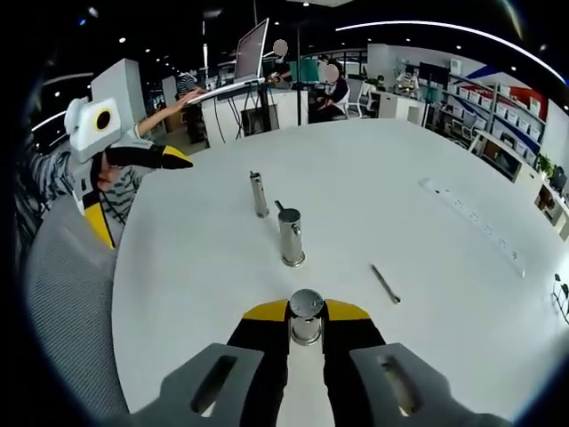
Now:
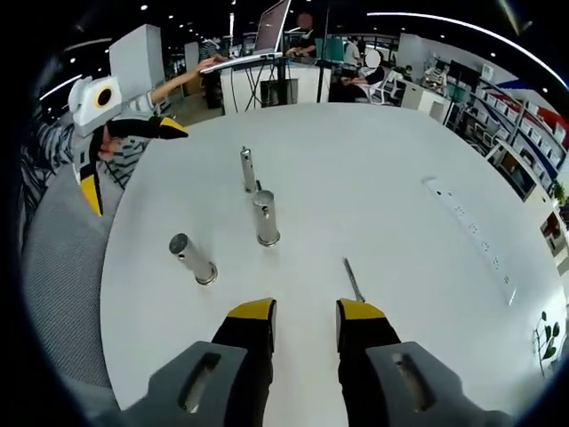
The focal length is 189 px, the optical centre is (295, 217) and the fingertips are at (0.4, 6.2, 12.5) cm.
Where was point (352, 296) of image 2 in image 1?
[385, 298]
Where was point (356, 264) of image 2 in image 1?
[383, 267]
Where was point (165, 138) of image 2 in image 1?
[169, 168]
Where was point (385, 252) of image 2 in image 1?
[405, 252]
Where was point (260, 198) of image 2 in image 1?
[286, 217]
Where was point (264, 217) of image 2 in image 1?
[293, 235]
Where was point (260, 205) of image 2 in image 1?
[288, 223]
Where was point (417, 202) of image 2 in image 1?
[420, 203]
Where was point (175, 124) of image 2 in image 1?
[178, 152]
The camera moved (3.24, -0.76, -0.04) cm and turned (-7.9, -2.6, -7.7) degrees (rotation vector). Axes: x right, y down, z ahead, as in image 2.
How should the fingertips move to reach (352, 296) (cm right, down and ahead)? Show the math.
Same point in image 1: (385, 298)
Lens distortion: too large to triangulate
Depth: about 17.0 cm
Right of the camera: about 5.6 cm
Down from the camera: about 7.8 cm
From the fingertips = (right, down, depth) - fingertips = (5.6, 7.8, 17.0) - (0.4, 6.2, 12.5) = (5.2, 1.6, 4.5) cm
Between the fingers? no
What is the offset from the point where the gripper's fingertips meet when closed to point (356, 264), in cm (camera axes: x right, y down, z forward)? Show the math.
Same point in image 1: (383, 267)
Lens distortion: too large to triangulate
Depth: about 19.2 cm
Right of the camera: about 6.5 cm
Down from the camera: about 5.1 cm
From the fingertips = (right, down, depth) - fingertips = (6.5, 5.1, 19.2) - (0.4, 6.2, 12.5) = (6.1, -1.1, 6.7) cm
Between the fingers? no
